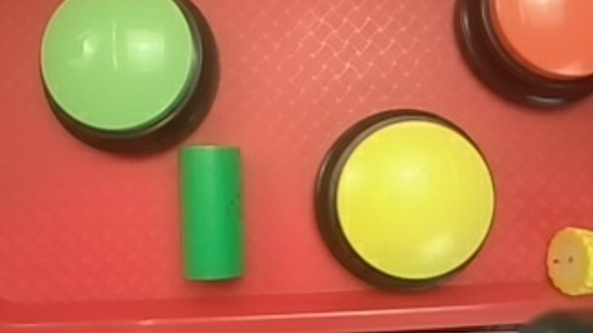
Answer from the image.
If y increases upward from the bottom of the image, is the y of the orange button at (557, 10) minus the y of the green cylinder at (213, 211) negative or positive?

positive

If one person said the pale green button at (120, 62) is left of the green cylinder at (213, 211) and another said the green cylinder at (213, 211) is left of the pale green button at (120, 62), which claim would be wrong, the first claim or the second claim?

the second claim

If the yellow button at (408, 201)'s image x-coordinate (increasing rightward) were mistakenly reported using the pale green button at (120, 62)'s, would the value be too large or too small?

too small

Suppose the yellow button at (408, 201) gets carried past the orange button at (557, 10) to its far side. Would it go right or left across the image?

right

